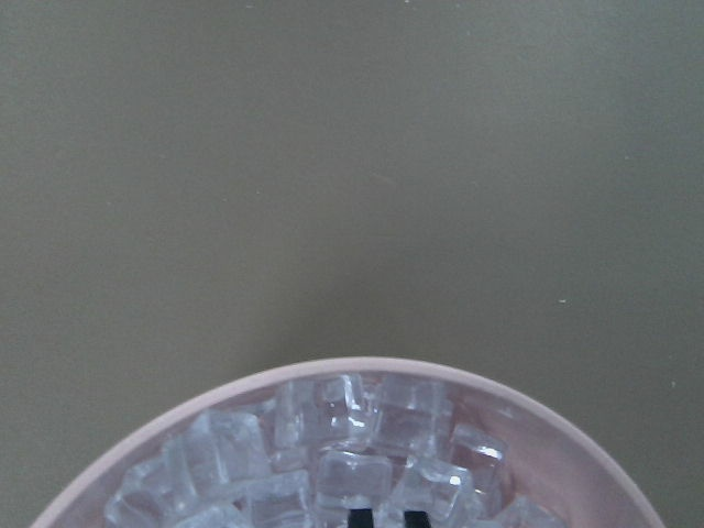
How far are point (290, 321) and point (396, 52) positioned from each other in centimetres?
13.7

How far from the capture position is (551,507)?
18.1 cm

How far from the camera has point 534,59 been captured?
0.828 ft

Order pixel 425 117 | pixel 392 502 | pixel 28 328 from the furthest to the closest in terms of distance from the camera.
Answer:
1. pixel 425 117
2. pixel 28 328
3. pixel 392 502

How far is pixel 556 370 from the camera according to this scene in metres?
0.24

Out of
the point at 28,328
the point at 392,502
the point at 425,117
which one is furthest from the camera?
the point at 425,117

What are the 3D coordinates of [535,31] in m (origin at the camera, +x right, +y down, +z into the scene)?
(0.091, -0.117, 0.253)

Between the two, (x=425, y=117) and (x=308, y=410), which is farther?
(x=425, y=117)

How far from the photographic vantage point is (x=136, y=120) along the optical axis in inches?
8.92

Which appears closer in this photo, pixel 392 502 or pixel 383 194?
pixel 392 502

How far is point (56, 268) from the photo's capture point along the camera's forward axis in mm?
218

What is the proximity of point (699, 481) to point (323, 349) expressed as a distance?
0.19 m

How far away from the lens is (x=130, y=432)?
0.22m

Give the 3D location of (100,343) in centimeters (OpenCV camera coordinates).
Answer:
(-10.7, 3.3, 21.8)

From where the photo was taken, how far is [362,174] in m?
0.24

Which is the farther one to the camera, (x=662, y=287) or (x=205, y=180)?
(x=662, y=287)

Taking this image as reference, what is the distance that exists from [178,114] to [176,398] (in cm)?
12.5

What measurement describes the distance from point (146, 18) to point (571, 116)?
0.675ft

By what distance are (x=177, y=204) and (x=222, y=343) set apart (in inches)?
2.55

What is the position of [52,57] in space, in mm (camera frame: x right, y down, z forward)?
(-132, -92, 224)

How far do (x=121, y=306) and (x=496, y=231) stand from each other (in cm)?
17.3

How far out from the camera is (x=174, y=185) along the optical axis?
226 millimetres

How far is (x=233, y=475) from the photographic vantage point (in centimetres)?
16.9
